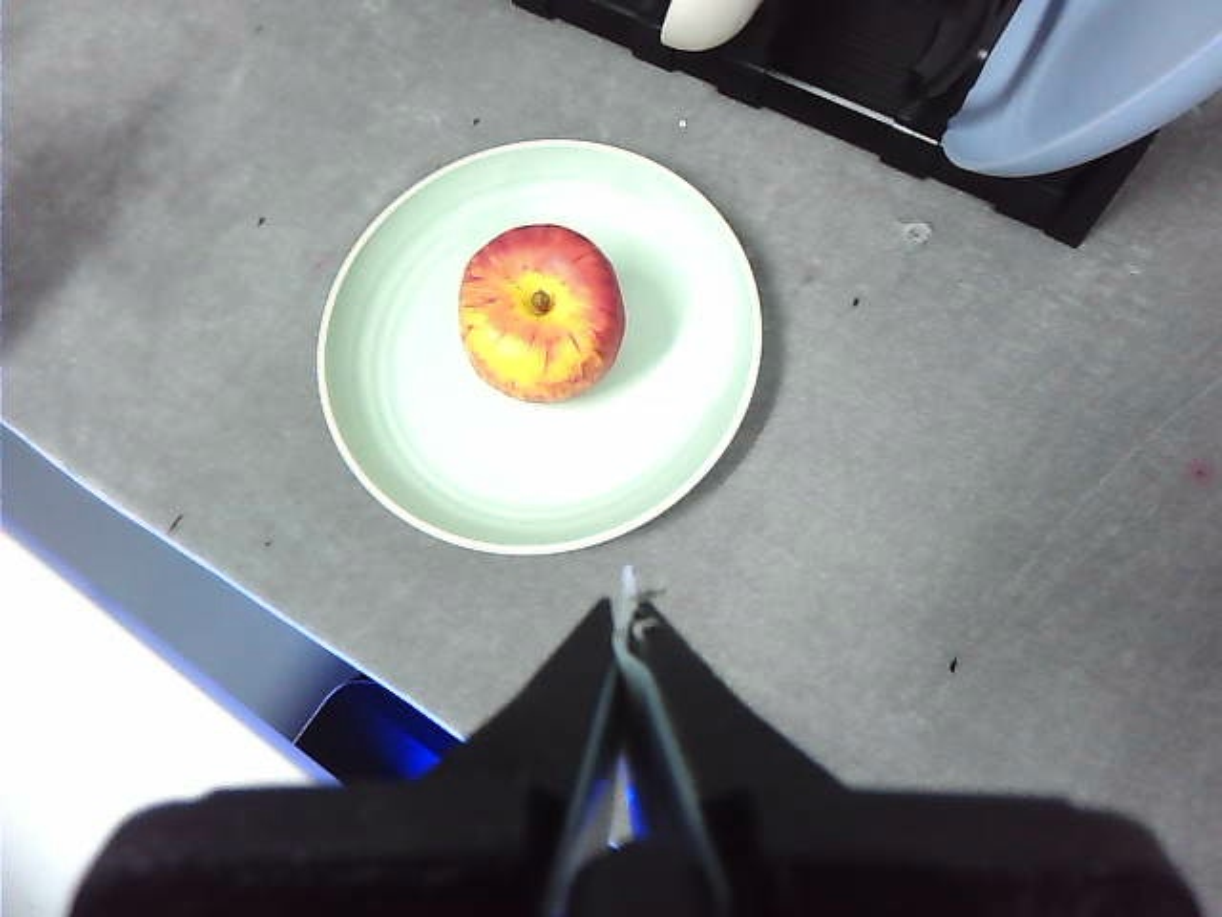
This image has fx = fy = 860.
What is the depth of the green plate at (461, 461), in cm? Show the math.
True size ≈ 20.1 cm
Opposite edges: (317, 347), (760, 347)
Size in the image = 760 - 317 = 443 px
Distance from the camera = focal length × true size / size in the image = 860 × 20.1 / 443 = 39.0 cm
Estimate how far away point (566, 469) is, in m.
0.39
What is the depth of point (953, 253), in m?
0.40
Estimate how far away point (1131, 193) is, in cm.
40.0
